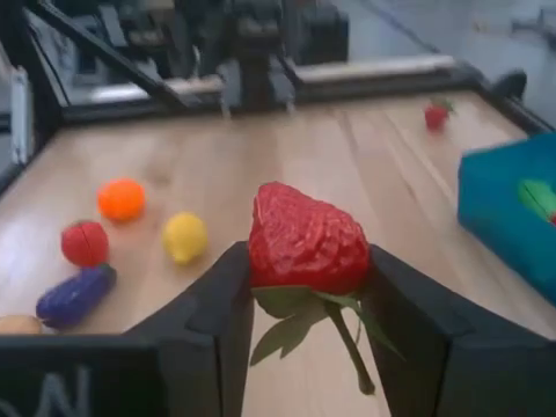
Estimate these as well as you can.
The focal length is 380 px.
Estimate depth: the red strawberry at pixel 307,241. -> 87 millimetres.
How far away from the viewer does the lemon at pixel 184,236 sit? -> 350 millimetres.
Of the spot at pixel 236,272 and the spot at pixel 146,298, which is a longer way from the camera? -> The spot at pixel 146,298.
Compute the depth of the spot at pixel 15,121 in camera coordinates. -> 575 millimetres.
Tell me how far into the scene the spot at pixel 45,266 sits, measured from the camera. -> 378 millimetres.
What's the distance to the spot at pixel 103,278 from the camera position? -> 332 millimetres.
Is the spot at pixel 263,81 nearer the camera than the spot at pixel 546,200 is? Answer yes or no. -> No.
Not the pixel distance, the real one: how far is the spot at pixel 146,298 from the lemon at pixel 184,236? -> 65 millimetres.
